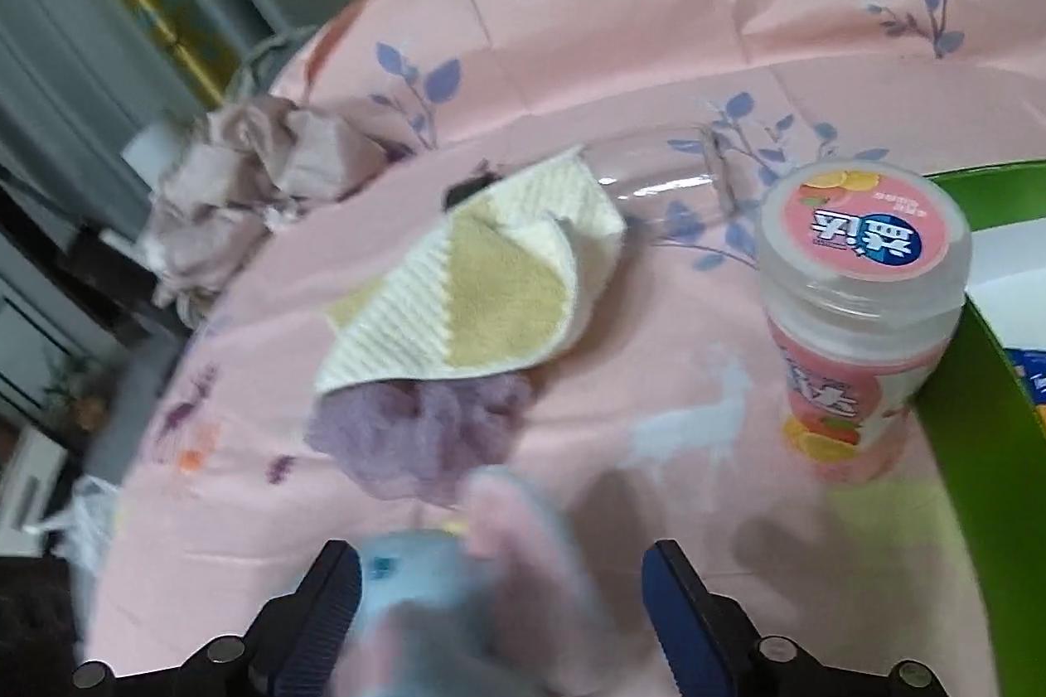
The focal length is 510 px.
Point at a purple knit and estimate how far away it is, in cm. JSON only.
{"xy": [426, 428], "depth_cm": 20.9}
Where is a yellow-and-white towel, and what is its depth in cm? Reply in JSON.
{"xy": [476, 287], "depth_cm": 22.9}
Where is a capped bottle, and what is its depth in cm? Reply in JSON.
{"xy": [857, 321], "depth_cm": 9.7}
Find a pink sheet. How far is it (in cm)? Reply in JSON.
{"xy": [675, 55], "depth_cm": 39.3}
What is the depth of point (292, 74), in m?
0.49
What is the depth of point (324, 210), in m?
0.52
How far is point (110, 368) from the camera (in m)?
1.85
